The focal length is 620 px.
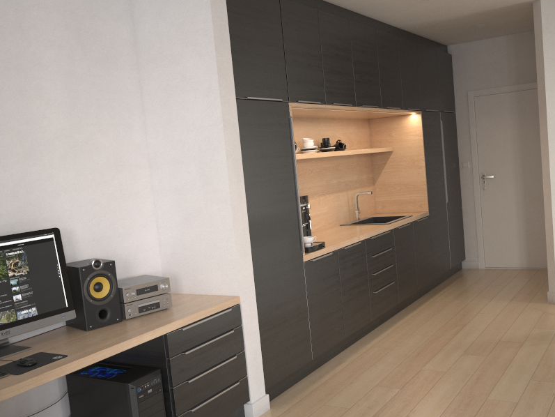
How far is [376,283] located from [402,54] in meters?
2.28

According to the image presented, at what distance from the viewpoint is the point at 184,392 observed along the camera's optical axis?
3194 mm

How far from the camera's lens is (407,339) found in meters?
4.91

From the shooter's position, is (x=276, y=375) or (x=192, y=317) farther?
(x=276, y=375)

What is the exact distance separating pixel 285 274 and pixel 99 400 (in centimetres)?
144

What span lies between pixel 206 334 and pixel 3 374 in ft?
3.59

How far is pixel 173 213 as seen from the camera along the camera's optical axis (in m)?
3.83

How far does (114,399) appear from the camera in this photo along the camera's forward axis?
3.02m

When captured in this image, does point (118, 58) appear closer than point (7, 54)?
No

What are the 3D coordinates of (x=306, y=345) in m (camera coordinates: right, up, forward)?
(0.20, -0.94, 4.23)

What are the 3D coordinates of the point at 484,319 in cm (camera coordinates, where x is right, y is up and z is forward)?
(179, -95, 525)

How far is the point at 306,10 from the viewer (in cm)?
441

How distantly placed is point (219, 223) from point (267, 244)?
1.29 feet

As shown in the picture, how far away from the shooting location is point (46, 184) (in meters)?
3.26

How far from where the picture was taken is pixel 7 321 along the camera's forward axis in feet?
9.40

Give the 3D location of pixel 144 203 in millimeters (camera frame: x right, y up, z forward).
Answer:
(-816, 27, 3840)

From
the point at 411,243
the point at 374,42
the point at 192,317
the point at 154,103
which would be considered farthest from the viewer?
the point at 411,243

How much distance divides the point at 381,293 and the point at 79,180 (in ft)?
9.49

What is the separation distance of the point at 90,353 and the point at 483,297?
433 cm

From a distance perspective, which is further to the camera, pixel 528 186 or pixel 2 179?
pixel 528 186

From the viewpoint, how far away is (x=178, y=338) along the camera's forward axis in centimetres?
318

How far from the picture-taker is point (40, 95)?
3.26 meters

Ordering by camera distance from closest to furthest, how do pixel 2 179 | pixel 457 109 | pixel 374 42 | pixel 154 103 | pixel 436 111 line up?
pixel 2 179
pixel 154 103
pixel 374 42
pixel 436 111
pixel 457 109
